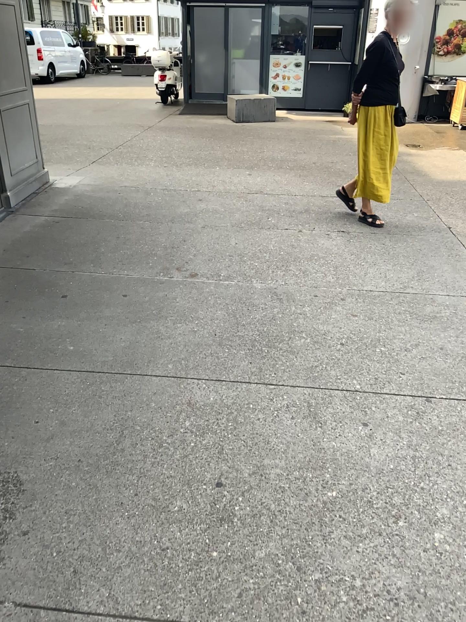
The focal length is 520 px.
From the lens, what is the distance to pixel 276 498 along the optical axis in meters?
1.78

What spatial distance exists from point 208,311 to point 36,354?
0.97 meters

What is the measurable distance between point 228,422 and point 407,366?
3.19ft

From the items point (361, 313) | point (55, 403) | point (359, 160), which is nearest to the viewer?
point (55, 403)

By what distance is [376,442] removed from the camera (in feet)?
6.69

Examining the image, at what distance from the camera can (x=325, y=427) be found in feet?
6.96

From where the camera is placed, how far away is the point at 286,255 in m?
3.85

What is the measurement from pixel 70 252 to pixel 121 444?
2.17 meters

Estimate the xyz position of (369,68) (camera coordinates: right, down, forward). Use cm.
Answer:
(105, -181, 396)

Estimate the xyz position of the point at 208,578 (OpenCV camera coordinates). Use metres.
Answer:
(-0.07, 0.80, 1.51)

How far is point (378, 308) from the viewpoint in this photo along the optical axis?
3.09 metres

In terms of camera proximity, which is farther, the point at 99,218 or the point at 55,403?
the point at 99,218

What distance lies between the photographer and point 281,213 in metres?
4.71

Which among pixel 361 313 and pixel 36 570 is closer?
pixel 36 570

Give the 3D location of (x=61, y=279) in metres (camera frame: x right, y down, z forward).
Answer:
(-1.13, -0.16, 3.41)

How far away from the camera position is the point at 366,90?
13.2ft

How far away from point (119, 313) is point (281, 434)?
1.33 m

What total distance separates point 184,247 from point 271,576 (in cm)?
275

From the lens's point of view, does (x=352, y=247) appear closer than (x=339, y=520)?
No

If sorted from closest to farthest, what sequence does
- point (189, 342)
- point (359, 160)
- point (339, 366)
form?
point (339, 366) < point (189, 342) < point (359, 160)

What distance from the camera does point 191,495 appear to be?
178cm

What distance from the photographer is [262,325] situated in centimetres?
288

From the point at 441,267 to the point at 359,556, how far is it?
8.51 ft
